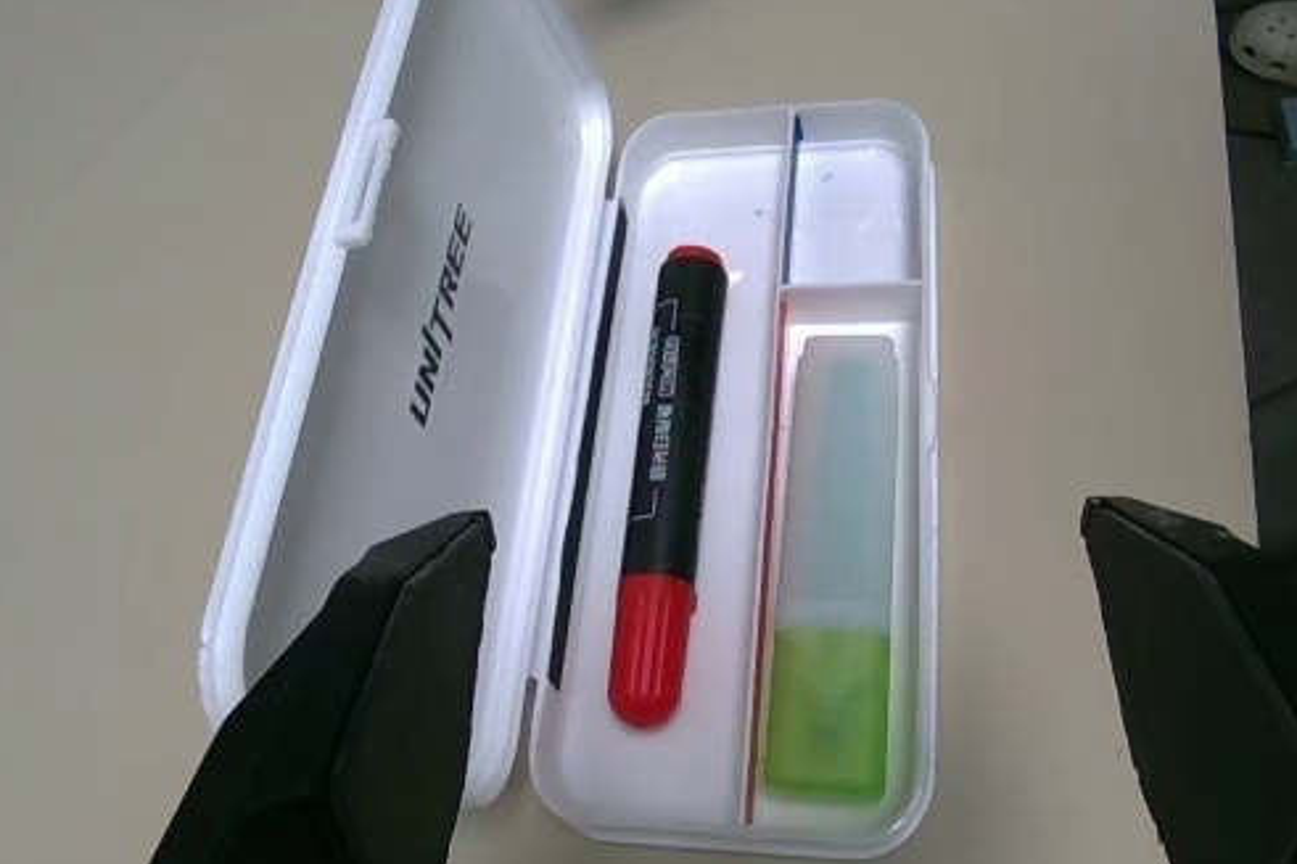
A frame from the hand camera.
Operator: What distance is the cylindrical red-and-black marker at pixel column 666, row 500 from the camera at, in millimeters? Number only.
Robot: 245
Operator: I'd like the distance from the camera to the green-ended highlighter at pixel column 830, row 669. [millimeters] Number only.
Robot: 232
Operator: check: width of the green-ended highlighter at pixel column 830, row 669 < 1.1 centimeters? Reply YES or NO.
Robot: NO
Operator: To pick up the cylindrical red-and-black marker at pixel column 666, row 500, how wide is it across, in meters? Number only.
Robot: 0.017
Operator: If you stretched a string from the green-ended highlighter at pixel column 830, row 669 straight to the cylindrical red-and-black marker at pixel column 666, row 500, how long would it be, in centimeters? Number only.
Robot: 5.4
